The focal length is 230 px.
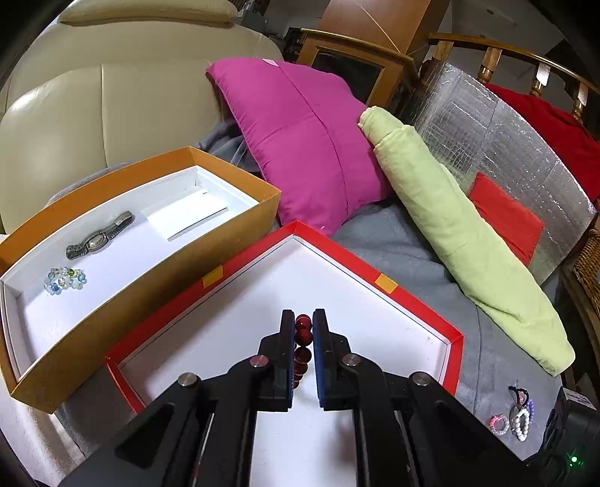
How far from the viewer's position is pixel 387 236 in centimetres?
40.3

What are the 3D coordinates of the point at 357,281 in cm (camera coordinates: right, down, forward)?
(7.3, 3.0, 28.0)

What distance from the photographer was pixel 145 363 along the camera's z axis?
147mm

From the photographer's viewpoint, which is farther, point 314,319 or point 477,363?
point 477,363

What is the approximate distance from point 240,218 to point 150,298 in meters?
0.119

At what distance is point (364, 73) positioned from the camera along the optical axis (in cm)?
60.5

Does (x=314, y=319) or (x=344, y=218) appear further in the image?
(x=344, y=218)

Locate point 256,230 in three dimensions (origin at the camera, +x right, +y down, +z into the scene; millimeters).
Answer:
(-51, -31, 270)

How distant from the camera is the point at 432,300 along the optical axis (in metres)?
0.318

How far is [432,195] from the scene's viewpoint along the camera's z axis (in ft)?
1.106

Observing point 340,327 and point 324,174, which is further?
point 324,174

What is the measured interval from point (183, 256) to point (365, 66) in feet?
2.808

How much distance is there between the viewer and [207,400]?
0.212 feet

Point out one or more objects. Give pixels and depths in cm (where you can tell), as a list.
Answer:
- dark red bead bracelet [303,335]
- glass-bead bracelet [66,278]
- metal watch [99,236]
- orange box [150,273]: 15.1 cm
- magenta cushion [300,138]: 30.8 cm

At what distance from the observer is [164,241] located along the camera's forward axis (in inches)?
9.38

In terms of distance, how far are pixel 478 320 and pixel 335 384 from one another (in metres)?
0.428

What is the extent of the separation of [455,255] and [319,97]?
1.238 ft

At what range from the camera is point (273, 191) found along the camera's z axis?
279 mm
